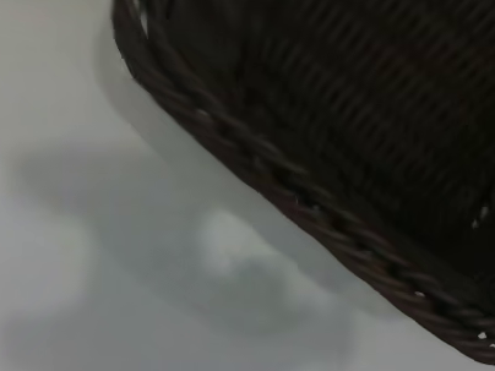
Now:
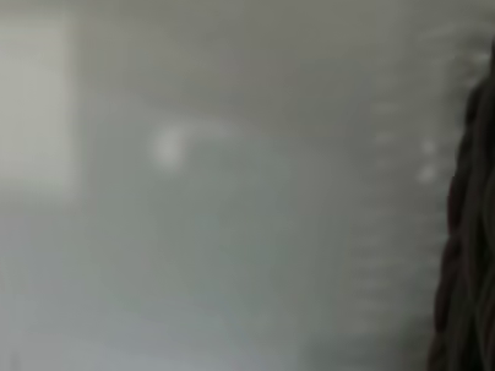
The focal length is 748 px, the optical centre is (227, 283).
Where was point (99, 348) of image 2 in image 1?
[202, 203]
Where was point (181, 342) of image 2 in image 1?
[243, 188]
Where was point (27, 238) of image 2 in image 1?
[150, 154]
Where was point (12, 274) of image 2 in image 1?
[148, 175]
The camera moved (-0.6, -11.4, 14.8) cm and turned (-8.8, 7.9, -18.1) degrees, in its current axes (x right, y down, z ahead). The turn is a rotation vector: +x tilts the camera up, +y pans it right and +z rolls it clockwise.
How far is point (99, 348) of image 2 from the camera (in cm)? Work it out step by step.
Match in image 1: (202, 203)
Lens distortion: small
Without the rotation = (202, 203) rotated by (8.8, -7.9, 18.1) degrees = (143, 63)
Shift in y = 63 - 348 = -285 px
Pixels from centre = 63 - 283 = -220 px
Depth = (focal length * move down - pixels from centre * move ahead) / shift = (748 * (-11.4) - (-220) * 14.8) / (-285) = (-8527.2 - (-3256)) / (-285) = -5271.2 / (-285) = 18.5 cm
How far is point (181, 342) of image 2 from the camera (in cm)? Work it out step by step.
Match in image 1: (243, 188)
Lens distortion: small
Without the rotation = (243, 188) rotated by (8.8, -7.9, 18.1) degrees = (188, 63)
Shift in y = 63 - 342 = -279 px
Pixels from centre = 63 - 283 = -220 px
Depth = (focal length * move down - pixels from centre * move ahead) / shift = (748 * (-11.4) - (-220) * 14.8) / (-279) = (-8527.2 - (-3256)) / (-279) = -5271.2 / (-279) = 18.9 cm
